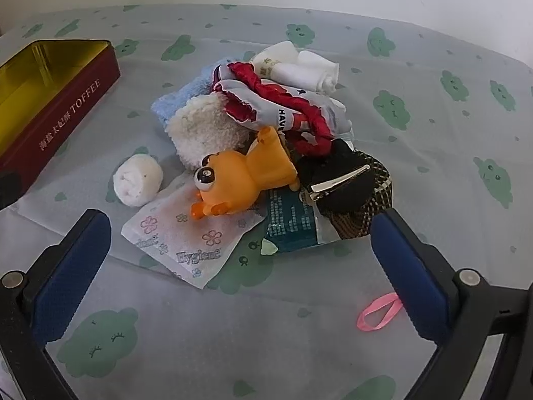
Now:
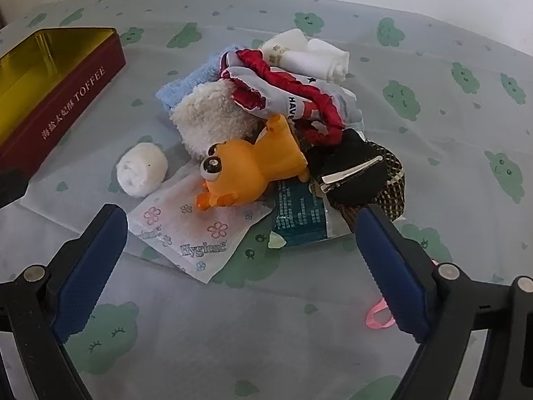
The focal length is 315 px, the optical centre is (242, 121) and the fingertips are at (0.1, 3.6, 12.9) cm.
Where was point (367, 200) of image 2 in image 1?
[356, 207]
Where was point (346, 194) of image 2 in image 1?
[335, 202]
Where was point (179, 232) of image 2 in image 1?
[175, 240]
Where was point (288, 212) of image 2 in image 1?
[280, 220]
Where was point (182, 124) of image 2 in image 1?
[176, 136]
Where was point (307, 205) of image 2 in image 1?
[298, 213]
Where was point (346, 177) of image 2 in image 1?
[335, 186]
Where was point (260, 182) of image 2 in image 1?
[252, 192]
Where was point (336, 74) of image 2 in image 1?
[325, 86]
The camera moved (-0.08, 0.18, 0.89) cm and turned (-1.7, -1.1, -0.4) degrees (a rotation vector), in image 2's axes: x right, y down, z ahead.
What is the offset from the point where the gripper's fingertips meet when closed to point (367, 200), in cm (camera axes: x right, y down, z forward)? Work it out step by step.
In image 1: (356, 207)
Lens distortion: too large to triangulate
Depth: about 17.8 cm
Right of the camera: about 7.7 cm
Down from the camera: about 4.9 cm
From the fingertips = (right, down, depth) - fingertips = (7.7, 4.9, 17.8) - (0.1, 3.6, 12.9) = (7.6, 1.3, 4.9) cm
Would the fingertips close on that exact spot? no
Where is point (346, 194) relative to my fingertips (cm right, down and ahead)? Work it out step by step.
In image 1: (335, 202)
Lens distortion: small
Corrected for the turn = (335, 202) rotated by (1.7, 1.1, 0.4) degrees = (340, 193)
Shift in x = 340 - 346 = -6 px, too small to triangulate
Depth: about 18.2 cm
Right of the camera: about 6.4 cm
Down from the camera: about 4.5 cm
From the fingertips = (right, down, depth) - fingertips = (6.4, 4.5, 18.2) - (0.1, 3.6, 12.9) = (6.3, 0.9, 5.3) cm
Would the fingertips close on that exact spot? no
